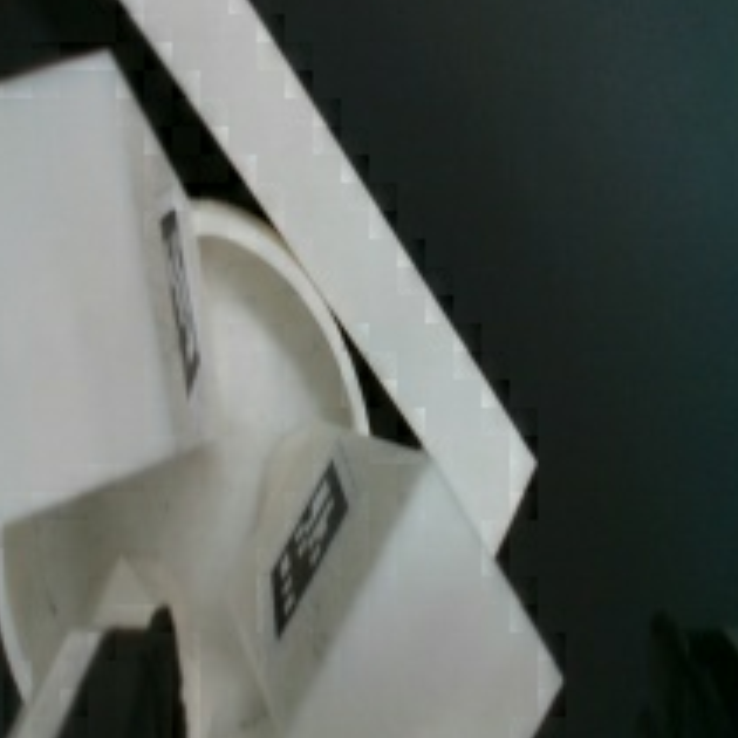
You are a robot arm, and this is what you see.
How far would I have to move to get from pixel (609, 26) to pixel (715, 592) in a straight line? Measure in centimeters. The distance is about 13.5cm.
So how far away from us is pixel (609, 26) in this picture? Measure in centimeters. About 18.8cm from the camera.
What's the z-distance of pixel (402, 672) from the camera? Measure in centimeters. Around 8.9cm.
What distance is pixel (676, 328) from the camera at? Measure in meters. It's about 0.206m away.
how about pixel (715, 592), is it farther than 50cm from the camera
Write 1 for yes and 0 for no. 0
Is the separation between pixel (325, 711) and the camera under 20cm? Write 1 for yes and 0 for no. 1
